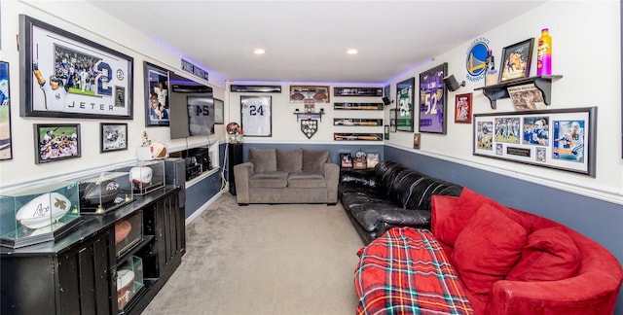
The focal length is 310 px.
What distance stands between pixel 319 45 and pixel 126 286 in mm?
2759

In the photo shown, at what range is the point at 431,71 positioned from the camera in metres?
3.85

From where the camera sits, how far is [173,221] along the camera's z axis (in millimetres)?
2770

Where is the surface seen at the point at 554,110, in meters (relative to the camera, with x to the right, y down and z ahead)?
(1.62, -0.31, 2.04)

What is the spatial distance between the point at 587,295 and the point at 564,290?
0.08 m

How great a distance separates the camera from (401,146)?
16.8 ft

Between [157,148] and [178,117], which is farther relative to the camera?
[178,117]

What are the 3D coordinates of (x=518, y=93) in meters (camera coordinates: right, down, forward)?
(1.55, -0.48, 2.29)

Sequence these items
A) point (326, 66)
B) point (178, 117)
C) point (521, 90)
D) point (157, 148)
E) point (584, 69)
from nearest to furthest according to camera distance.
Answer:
point (584, 69), point (521, 90), point (157, 148), point (178, 117), point (326, 66)

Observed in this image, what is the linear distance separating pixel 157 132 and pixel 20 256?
211 cm

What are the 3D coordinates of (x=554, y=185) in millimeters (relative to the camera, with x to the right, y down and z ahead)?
(1621, 185, 2041)

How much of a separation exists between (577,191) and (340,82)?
15.3ft

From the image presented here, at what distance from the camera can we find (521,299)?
126cm

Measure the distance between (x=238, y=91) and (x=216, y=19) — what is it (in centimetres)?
366

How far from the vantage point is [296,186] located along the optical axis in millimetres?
5070

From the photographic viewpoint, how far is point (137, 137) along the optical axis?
9.71ft

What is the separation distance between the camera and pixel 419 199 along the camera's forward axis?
10.7 feet

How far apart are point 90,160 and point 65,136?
306 millimetres

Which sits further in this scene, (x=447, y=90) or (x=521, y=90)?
(x=447, y=90)

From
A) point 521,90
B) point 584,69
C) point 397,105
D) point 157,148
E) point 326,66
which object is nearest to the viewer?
point 584,69

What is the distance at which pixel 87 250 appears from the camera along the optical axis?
162cm

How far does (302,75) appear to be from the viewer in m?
5.26

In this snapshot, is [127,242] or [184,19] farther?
[184,19]
